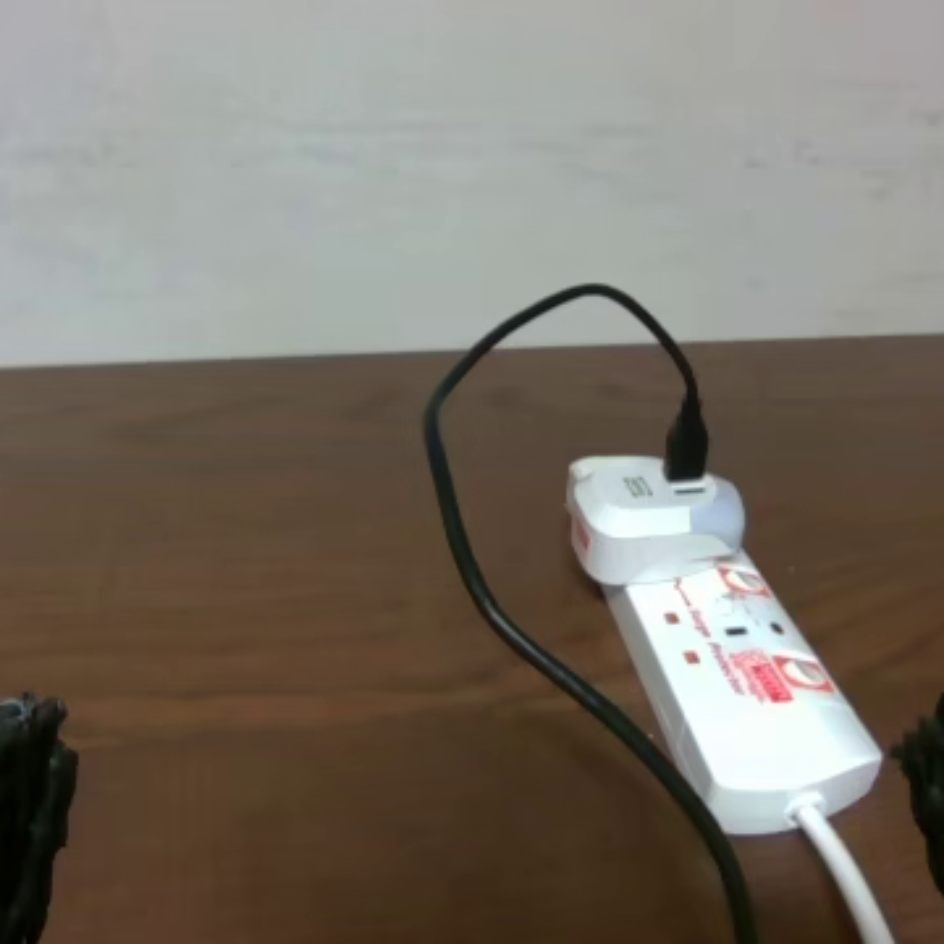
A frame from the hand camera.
[request] What forward distance along the approach axis separates the fingertips from the socket at (743, 683)?
[reply] 168 mm
[request] which way to nudge the arm for the socket at (743, 683), left or right
[reply] right
